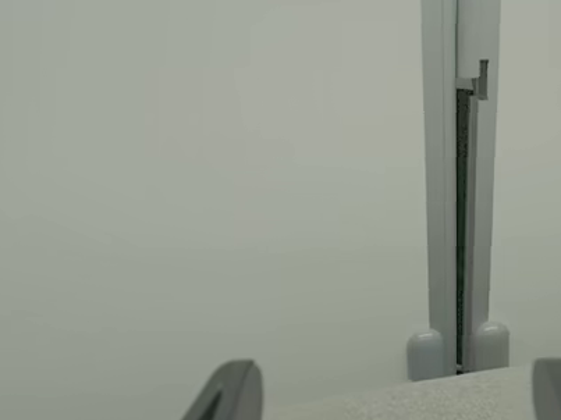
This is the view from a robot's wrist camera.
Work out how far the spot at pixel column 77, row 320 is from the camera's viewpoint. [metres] The depth is 0.670 metres.
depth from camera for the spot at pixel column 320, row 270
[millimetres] Approximately 670 millimetres.
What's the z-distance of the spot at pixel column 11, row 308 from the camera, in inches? Depth: 26.1 inches.
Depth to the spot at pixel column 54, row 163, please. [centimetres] 63.3 centimetres or so.
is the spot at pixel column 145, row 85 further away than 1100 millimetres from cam no
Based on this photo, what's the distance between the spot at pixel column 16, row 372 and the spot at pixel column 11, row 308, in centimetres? Just about 6.6 centimetres.
